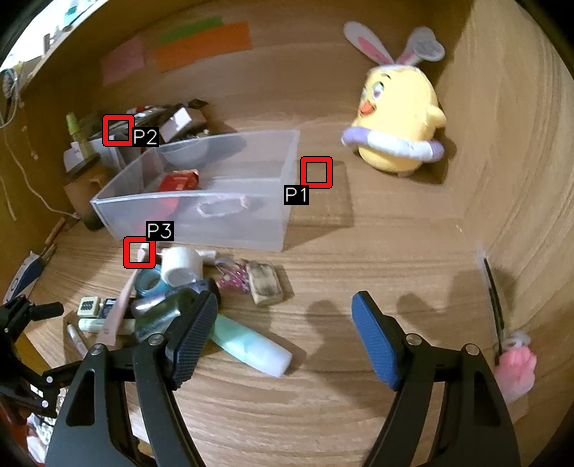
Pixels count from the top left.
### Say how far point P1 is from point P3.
27.3 centimetres.

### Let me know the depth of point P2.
28.1 centimetres.

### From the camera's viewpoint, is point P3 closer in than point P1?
Yes.

